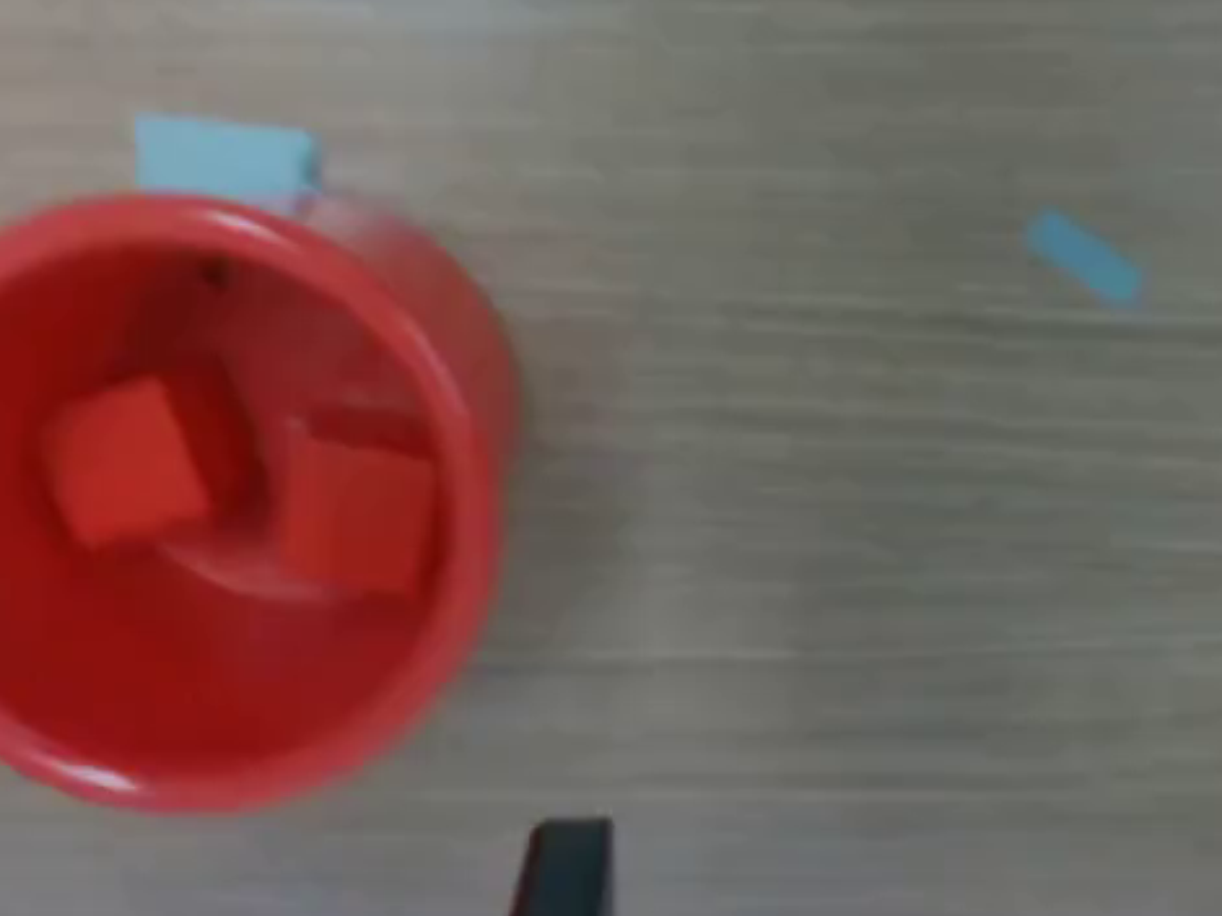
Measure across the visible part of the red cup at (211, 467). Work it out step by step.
Physical size ≈ 9.2 cm
Edges: (211, 201), (211, 808)
Size in pixels = 808 - 201 = 607 px
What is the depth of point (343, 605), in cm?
29.8
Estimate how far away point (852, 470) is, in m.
0.306
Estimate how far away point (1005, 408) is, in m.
0.303
